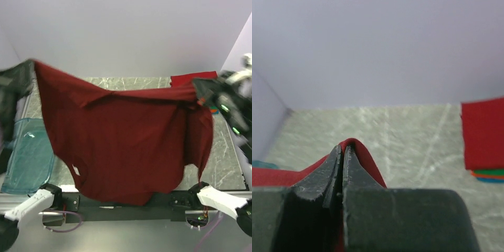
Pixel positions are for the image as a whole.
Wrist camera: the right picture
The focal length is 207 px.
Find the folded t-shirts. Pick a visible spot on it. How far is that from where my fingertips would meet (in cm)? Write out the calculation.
Where the fingertips would meet: pixel (344, 150), depth ≈ 14.9 cm
Folded t-shirts: pixel (488, 134), depth ≈ 54.2 cm
Forward = object depth − fingertip depth = 54.2 − 14.9 = 39.3 cm
Right of the fingertips ≈ 37.1 cm
Down from the fingertips ≈ 0.5 cm
Distance = √(forward² + right² + down²) = √(39.3² + 37.1² + 0.5²) = 54.0 cm
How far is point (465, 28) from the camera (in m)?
0.543
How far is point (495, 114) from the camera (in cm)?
56.0
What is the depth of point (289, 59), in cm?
83.9
